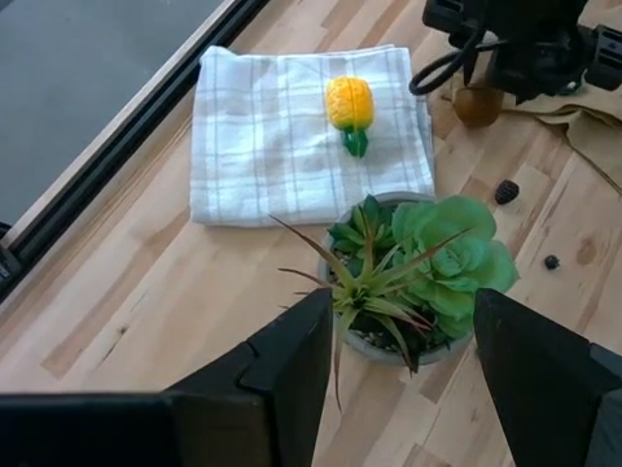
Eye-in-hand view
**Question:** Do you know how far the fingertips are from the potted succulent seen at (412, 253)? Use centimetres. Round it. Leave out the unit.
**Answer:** 18

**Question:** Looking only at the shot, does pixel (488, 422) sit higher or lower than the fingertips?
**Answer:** lower

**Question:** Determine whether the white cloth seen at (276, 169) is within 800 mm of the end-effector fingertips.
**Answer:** yes

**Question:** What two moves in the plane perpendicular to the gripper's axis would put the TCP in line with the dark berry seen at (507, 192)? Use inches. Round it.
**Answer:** right: 5, down: 2

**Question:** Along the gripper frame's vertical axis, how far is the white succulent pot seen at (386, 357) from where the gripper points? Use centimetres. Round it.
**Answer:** down: 13

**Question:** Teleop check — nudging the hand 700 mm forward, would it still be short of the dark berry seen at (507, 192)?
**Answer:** no

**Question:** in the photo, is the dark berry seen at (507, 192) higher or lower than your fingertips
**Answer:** higher

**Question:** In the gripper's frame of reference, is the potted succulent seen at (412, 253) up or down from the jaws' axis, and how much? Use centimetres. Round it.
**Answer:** down: 5

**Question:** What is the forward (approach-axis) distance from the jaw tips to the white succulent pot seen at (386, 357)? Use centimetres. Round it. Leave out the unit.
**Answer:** 15

